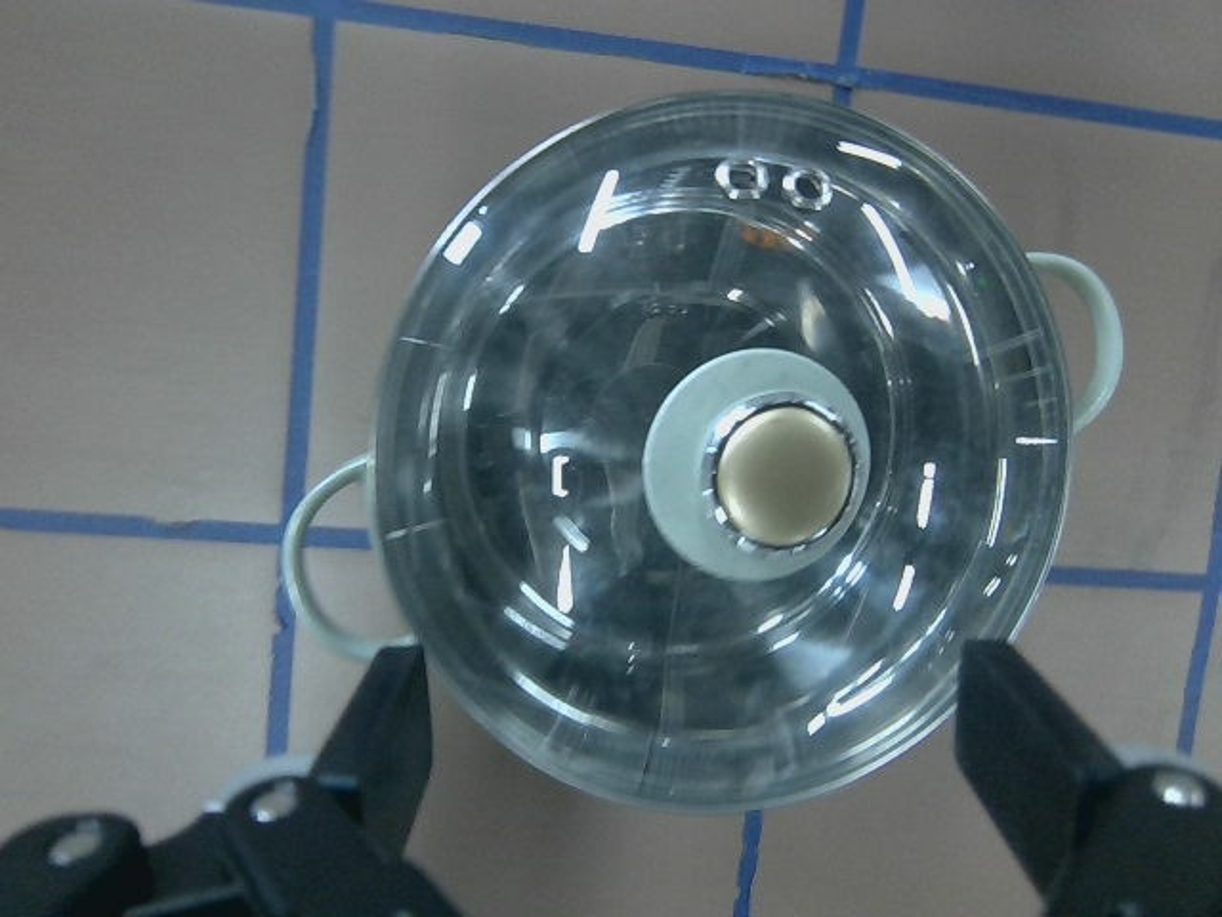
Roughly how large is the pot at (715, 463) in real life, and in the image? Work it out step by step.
True size ≈ 23.4 cm
Edge pixels: (551, 775), (887, 127)
Apparent size = √((887 − 551)² + (775 − 127)²) = 730 px
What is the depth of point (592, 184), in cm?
27.9
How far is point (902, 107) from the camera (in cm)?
43.1
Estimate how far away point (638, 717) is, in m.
0.303
